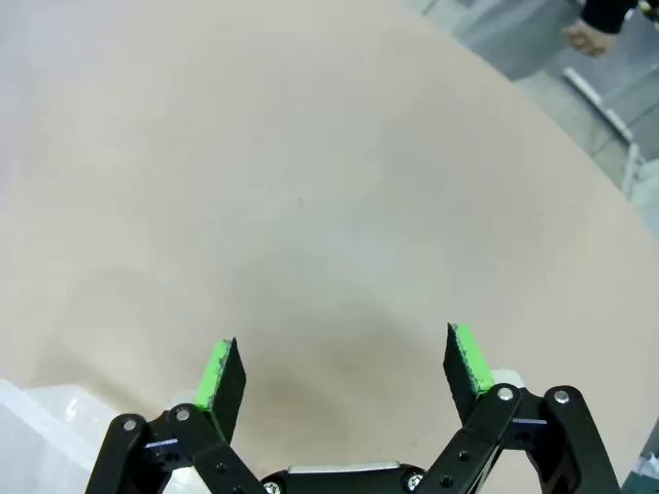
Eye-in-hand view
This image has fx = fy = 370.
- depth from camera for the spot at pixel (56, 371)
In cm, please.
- 21.4 centimeters, roughly.
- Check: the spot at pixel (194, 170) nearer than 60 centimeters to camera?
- yes
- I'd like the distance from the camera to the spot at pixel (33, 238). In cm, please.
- Looks like 22.1 centimeters.
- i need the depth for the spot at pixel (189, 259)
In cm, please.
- Its depth is about 23.5 centimeters.
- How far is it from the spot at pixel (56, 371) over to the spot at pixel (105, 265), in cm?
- approx 9.2 centimeters
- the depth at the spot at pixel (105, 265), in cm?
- 22.7 centimeters or so.
